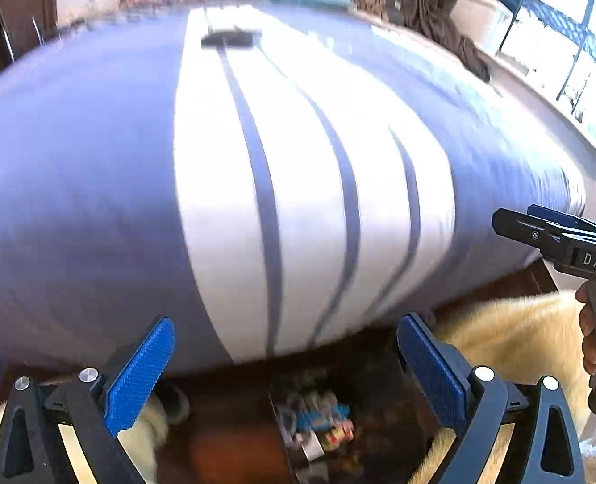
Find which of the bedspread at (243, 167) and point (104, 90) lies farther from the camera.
point (104, 90)
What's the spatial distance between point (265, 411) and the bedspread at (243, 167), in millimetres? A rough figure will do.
about 486 millimeters
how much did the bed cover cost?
can't tell from the photo
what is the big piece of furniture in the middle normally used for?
it's a bed, so it's normally used for sleeping or resting.
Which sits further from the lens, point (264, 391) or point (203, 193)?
point (264, 391)
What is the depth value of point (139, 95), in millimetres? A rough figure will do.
about 174 millimeters
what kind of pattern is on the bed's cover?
it has a wide white section with thin blue stripes running through it.
